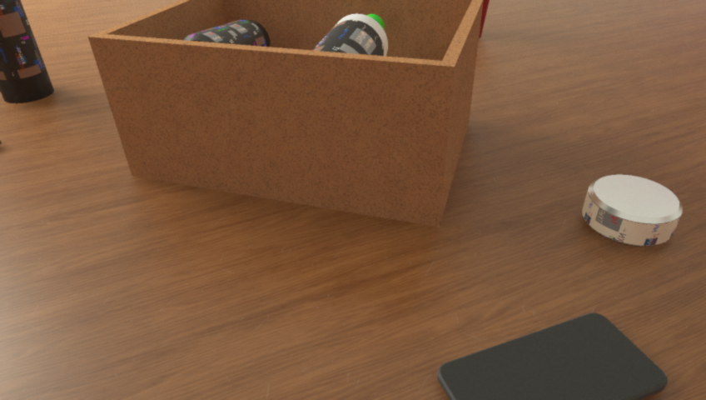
**Find the distance between the can at pixel [632, 210] and the camera.
A) 0.158 m
B) 0.821 m
C) 0.474 m
D) 0.274 m**
C

**How much distance separates the camera from the phone at pixel [556, 367]?
A) 0.085 m
B) 0.748 m
C) 0.176 m
D) 0.362 m**
D

**Is pixel [175, 32] further away from the camera than pixel [487, 42]?
A) No
B) Yes**
A

**Report the depth value at pixel [143, 94].
A) 1.871 m
B) 1.005 m
C) 0.540 m**
C

**As seen in the photo, which lies farther from the camera: pixel [309, 160] or pixel [601, 366]?
A) pixel [309, 160]
B) pixel [601, 366]**
A

**Distance, the can at pixel [632, 210] to the phone at pixel [556, 367]?
A) 0.427 m
B) 0.197 m
C) 0.042 m
D) 0.091 m**
B

**Depth to pixel [507, 350], please.
A) 0.376 m
B) 0.745 m
C) 0.096 m
D) 0.189 m**
A

**Pixel [479, 65] — depth?
A) 0.917 m
B) 1.327 m**
A

